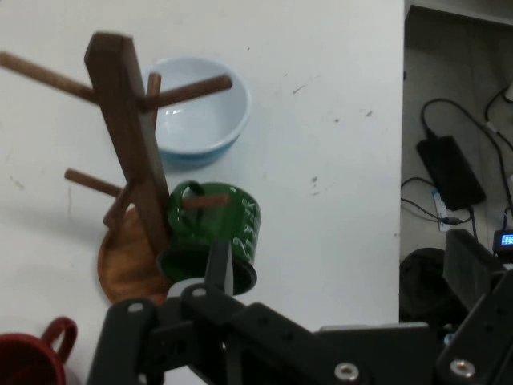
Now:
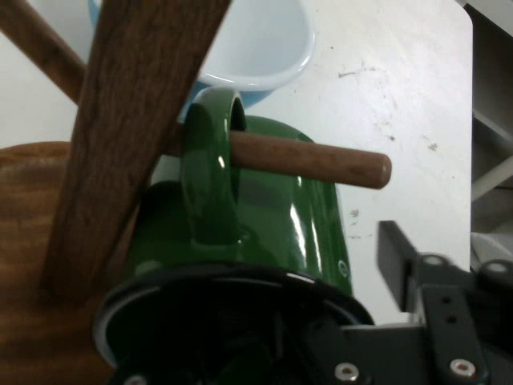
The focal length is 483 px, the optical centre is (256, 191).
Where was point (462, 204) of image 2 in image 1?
[395, 146]
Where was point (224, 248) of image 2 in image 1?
[193, 235]
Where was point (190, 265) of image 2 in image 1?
[183, 244]
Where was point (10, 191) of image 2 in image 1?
[133, 231]
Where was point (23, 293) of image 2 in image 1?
[151, 270]
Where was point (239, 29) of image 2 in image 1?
[216, 102]
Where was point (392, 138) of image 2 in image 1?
[336, 120]
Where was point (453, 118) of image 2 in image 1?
[385, 84]
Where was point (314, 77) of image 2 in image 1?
[276, 101]
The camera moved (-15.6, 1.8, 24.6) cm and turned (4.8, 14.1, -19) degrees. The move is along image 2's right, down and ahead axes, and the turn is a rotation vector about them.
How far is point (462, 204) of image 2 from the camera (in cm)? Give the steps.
Same point in image 1: (395, 146)
Lens distortion: small
Without the rotation = (395, 146) rotated by (-4.8, -14.1, 19) degrees = (275, 214)
Disparity in x = 275 - 462 = -187 px
Pixels from centre = 275 - 256 = 19 px
Depth = (focal length * move right - pixels from centre * move ahead) / disparity = (483 * (-15.6) - 19 * 24.6) / (-187) = (-7534.8 - 467.4) / (-187) = -8002.2 / (-187) = 42.8 cm
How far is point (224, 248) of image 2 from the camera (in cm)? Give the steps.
Same point in image 1: (193, 235)
Lens distortion: small
Without the rotation = (193, 235) rotated by (-4.8, -14.1, 19) degrees = (47, 235)
Disparity in x = 47 - 224 = -177 px
Pixels from centre = 47 - 256 = -209 px
Depth = (focal length * move right - pixels from centre * move ahead) / disparity = (483 * (-15.6) - (-209) * 24.6) / (-177) = (-7534.8 - (-5141.4)) / (-177) = -2393.4 / (-177) = 13.5 cm
